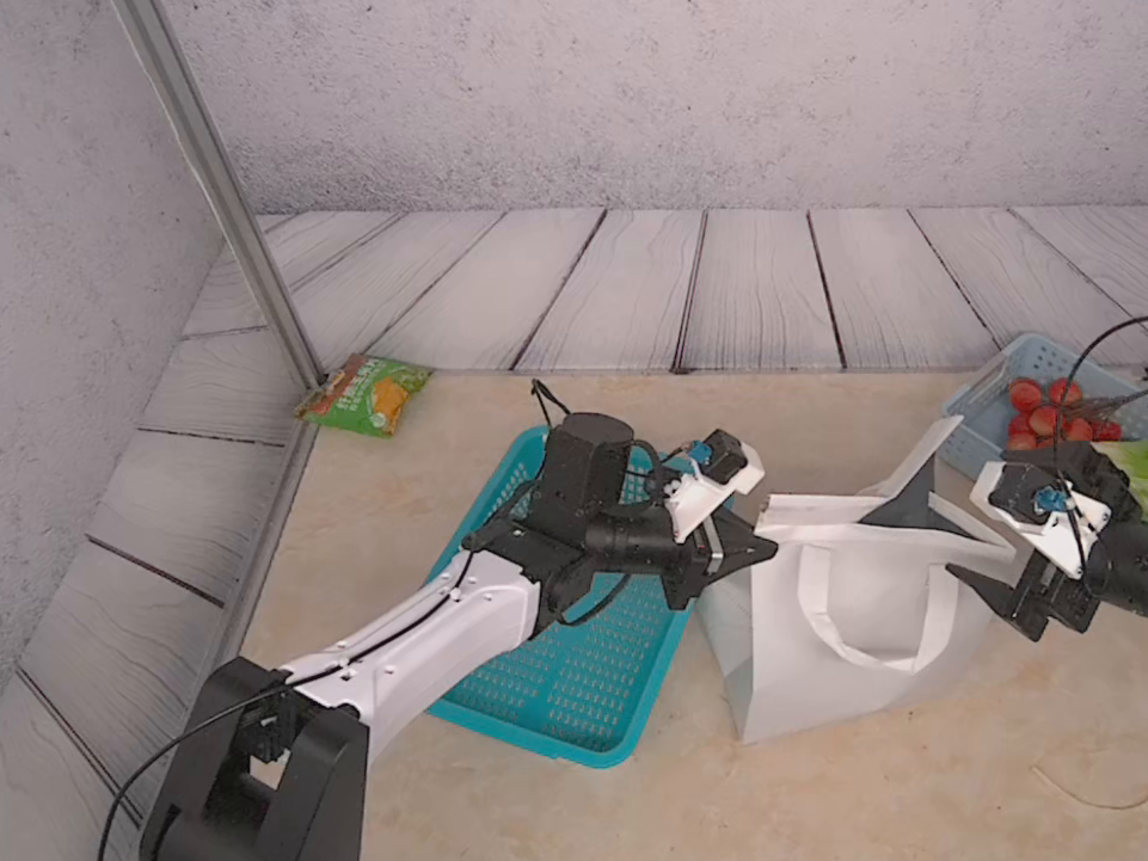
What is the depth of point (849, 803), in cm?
86.7
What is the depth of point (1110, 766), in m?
0.891
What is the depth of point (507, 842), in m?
0.847
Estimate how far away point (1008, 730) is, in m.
0.911
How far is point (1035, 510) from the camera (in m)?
0.563
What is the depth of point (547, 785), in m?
0.880
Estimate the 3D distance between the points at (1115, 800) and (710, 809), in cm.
38.9
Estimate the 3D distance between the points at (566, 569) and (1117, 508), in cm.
38.6
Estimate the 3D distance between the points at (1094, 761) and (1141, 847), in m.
0.084
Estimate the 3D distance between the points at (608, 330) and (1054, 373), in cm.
58.8
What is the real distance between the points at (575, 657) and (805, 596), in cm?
32.1
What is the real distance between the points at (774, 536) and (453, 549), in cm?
34.9
